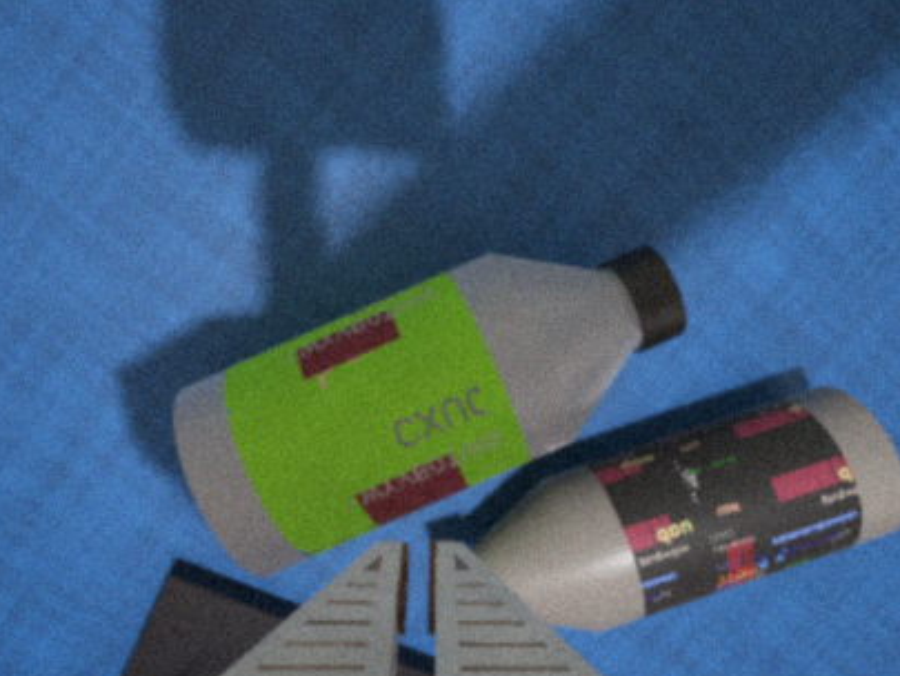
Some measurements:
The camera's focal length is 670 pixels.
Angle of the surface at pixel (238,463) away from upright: 70 deg
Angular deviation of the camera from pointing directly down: 11 deg
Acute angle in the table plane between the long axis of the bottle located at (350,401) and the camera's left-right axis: 23 deg
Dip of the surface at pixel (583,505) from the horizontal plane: 58 deg
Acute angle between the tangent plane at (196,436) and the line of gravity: 48 deg
